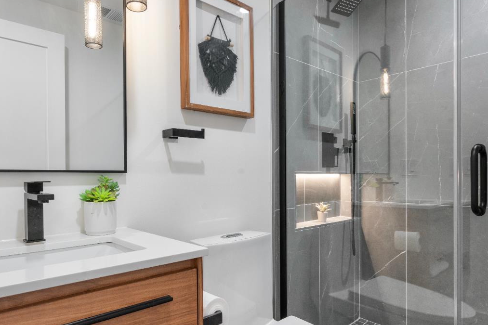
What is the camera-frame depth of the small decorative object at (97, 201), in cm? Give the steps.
Edge pixels: (99, 176), (99, 235)
Actual span parallel to the image plane ≈ 19.0 cm
Span in pixels = 235 - 176 = 59 px
Focal length ≈ 320 px
Distance from the camera = focal length · actual span / span in pixels = 320 · 19.0 / 59 = 103.1 cm
